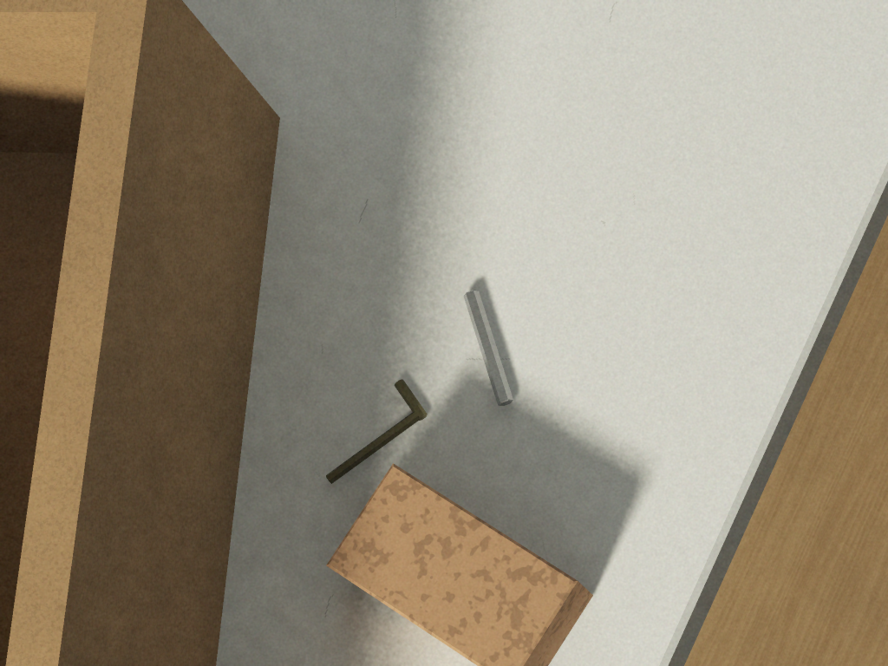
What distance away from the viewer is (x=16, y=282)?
73.8cm

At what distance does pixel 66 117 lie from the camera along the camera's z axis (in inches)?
28.00

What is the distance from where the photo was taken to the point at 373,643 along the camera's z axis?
684 millimetres

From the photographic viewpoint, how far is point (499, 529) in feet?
2.25

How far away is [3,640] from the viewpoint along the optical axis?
2.321 feet

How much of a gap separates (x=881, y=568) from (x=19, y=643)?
1.01 m

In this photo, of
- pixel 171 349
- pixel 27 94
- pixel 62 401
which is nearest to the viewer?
pixel 62 401

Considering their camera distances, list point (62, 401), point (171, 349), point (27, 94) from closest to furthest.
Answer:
1. point (62, 401)
2. point (171, 349)
3. point (27, 94)

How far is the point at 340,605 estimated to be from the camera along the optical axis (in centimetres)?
69.0

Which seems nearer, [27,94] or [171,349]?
[171,349]

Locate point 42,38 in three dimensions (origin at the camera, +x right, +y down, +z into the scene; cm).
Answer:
(-11.2, -8.2, 64.6)

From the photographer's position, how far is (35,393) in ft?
2.38

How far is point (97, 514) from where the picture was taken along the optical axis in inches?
23.57

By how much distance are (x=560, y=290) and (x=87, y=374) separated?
166 mm

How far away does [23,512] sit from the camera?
2.352 feet

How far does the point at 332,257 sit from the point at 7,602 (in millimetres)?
146

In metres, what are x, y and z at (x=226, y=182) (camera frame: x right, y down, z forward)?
(-0.065, -0.045, 0.688)

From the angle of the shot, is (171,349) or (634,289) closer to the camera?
(171,349)

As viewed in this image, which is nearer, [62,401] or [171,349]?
[62,401]

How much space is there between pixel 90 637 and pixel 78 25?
167 millimetres

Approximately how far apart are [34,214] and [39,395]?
0.198ft

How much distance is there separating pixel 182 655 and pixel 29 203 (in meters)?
0.17

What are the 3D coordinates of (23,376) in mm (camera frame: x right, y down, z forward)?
(-132, 14, 729)
